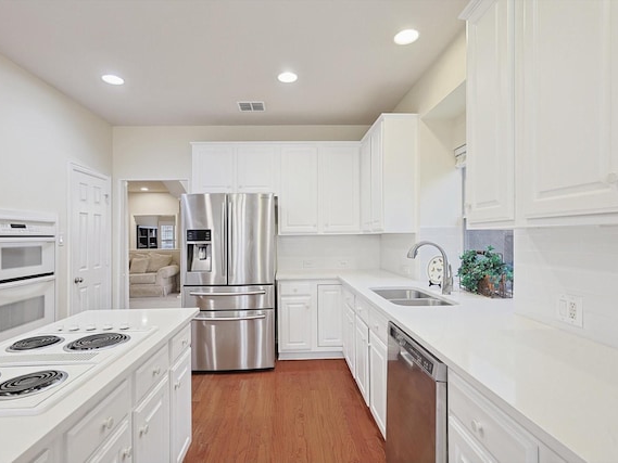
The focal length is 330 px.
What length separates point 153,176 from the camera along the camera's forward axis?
405 centimetres

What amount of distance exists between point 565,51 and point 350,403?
2.50m

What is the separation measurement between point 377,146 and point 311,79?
2.79 feet

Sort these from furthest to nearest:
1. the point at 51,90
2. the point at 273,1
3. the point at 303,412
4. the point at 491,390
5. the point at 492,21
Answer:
1. the point at 51,90
2. the point at 303,412
3. the point at 273,1
4. the point at 492,21
5. the point at 491,390

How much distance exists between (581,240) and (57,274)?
3.84 m

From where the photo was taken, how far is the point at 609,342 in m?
1.21

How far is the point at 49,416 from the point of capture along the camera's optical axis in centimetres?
80

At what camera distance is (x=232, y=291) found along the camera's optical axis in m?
3.24

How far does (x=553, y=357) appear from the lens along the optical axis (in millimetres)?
1136

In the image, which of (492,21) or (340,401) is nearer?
(492,21)

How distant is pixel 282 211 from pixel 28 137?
7.77ft

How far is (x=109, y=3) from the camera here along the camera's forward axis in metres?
1.89

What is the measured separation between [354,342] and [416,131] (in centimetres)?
190

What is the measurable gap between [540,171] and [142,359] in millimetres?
1578

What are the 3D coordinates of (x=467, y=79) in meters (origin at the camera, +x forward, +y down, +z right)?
(1.56, -0.70, 0.73)

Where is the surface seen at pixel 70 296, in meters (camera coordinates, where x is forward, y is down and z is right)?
(3.22, 0.65, -2.38)

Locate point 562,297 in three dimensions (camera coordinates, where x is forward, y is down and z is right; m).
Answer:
(1.42, 0.28, 1.05)

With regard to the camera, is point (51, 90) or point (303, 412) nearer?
point (303, 412)

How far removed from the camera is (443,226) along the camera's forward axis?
290 cm

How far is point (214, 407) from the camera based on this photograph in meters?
2.57

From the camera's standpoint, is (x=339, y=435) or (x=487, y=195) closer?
(x=487, y=195)

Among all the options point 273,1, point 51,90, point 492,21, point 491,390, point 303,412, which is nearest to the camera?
point 491,390

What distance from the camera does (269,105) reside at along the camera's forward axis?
11.4 feet
